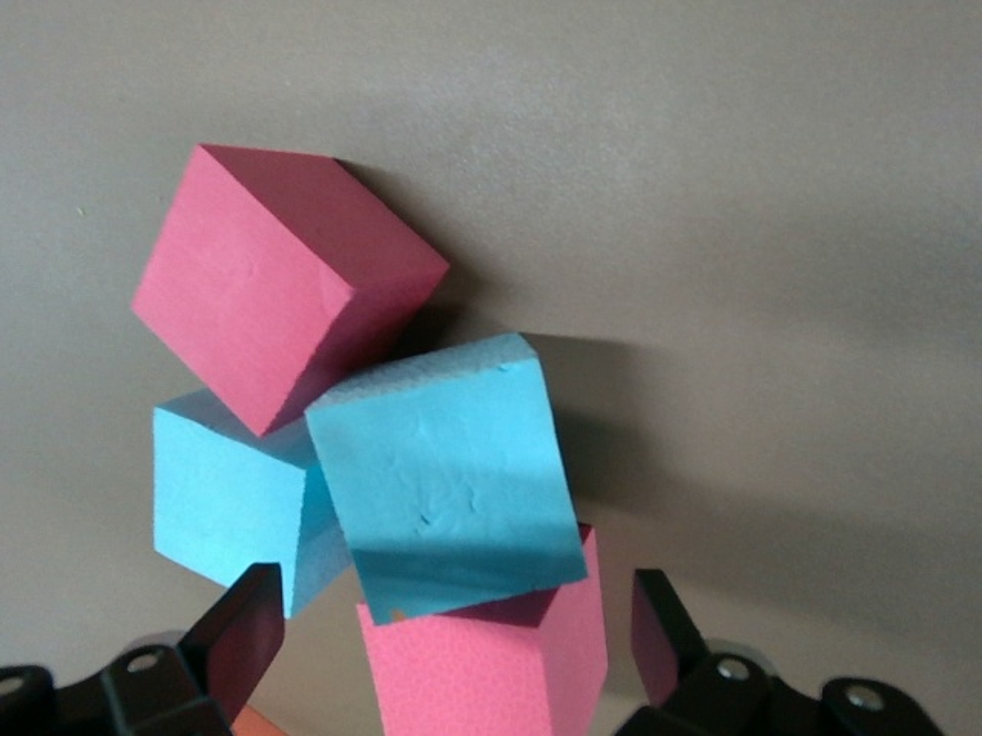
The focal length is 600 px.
Q: If the camera were centred on the red block seen at (284, 279) and should pan to centre the light blue block seen at (438, 451), which pan direction would be an error, right or left?
A: left
Q: From the camera's view, does the red block seen at (284, 279) add to the count of things on the gripper's left side?
A: yes
Q: Zoomed in at the bottom of this image and scrolling up, which of the red block seen at (284, 279) or the light blue block seen at (438, 451) comes into view first?
A: the light blue block
